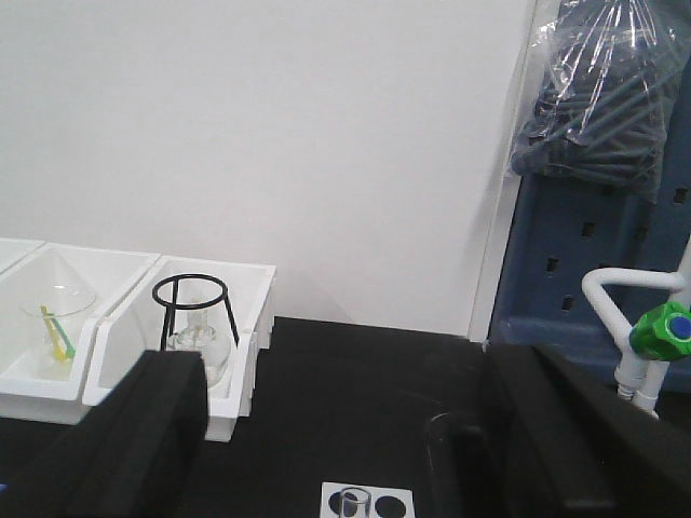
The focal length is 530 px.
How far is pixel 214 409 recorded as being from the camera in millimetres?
531

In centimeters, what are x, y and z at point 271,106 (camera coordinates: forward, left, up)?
(70.2, 9.9, 18.3)

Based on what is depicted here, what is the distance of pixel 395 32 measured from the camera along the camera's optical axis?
2.171 ft

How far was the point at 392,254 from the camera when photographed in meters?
0.773

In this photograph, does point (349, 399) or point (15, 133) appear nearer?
point (349, 399)

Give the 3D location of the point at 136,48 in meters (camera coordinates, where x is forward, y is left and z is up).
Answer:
(0.683, 0.266, 0.252)

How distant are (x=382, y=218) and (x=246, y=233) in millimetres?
196

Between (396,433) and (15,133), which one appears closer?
(396,433)

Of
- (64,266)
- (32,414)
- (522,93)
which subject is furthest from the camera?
(64,266)

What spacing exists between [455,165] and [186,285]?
379 millimetres

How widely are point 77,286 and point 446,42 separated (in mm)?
577

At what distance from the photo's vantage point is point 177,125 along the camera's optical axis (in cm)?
71.8

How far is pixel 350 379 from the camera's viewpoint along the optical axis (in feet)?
2.259

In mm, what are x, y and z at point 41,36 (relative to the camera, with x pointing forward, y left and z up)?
(684, 387, 267)

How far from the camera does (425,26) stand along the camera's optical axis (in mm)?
658

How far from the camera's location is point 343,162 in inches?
28.57

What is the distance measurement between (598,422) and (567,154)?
583mm

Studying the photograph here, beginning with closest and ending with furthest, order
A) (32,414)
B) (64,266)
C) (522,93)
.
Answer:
(32,414)
(522,93)
(64,266)

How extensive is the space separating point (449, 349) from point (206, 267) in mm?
360

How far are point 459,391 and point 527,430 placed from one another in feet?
2.071

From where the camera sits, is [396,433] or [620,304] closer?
[396,433]

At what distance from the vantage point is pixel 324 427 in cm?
60.3

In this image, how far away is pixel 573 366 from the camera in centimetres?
9.6
